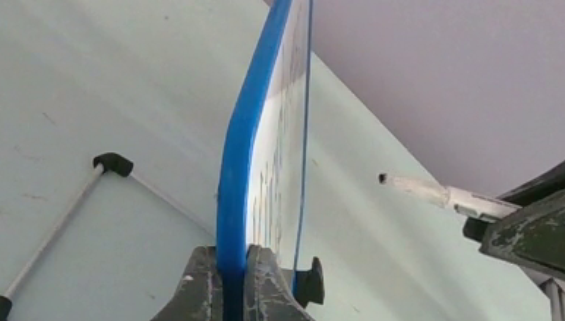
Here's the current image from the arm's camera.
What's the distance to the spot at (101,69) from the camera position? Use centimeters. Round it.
45 cm
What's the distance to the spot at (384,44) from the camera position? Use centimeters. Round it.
80 cm
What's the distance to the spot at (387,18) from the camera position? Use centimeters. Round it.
79 cm
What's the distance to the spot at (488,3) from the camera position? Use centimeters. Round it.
75 cm
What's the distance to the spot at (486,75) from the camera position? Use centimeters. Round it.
77 cm
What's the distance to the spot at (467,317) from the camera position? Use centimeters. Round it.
60 cm
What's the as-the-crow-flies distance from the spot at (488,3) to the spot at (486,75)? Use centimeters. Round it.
8 cm
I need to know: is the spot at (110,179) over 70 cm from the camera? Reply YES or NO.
NO
